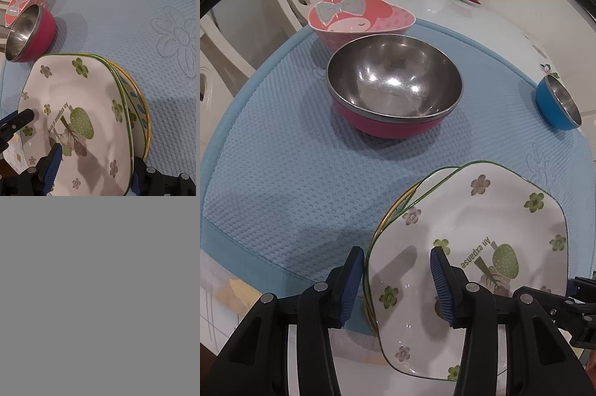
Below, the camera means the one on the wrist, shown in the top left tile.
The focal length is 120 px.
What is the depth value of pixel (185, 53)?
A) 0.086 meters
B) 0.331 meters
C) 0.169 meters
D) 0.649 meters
A
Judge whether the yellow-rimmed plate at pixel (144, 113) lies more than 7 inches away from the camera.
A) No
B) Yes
A
